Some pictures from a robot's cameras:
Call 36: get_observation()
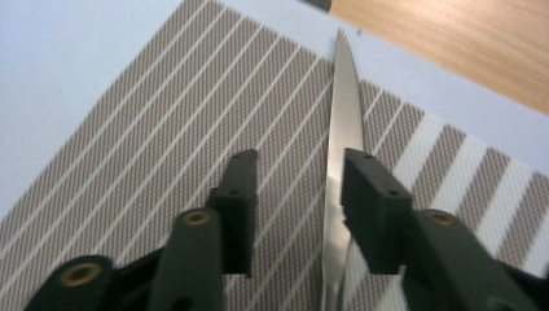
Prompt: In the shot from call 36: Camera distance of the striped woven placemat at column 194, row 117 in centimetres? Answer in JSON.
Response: {"result_cm": 14.8}

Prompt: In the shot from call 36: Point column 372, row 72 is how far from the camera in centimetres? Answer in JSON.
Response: {"result_cm": 15.0}

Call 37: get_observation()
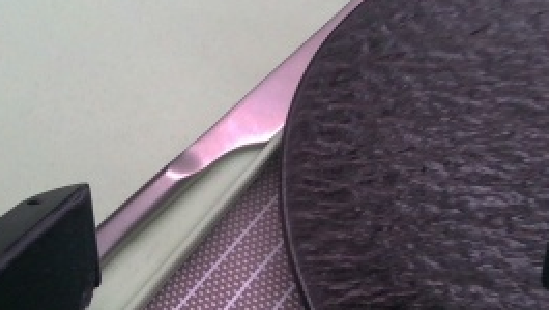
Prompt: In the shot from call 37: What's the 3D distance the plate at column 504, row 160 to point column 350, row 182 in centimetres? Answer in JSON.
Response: {"result_cm": 5.5}

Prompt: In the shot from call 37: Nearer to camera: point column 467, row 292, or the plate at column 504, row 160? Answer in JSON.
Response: {"result": "point column 467, row 292"}

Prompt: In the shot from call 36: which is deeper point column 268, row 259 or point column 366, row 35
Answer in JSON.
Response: {"result": "point column 366, row 35"}

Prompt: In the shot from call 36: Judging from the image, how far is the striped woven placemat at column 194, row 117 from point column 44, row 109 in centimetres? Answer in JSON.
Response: {"result_cm": 8.4}

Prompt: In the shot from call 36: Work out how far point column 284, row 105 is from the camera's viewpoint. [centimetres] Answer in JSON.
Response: {"result_cm": 14.8}

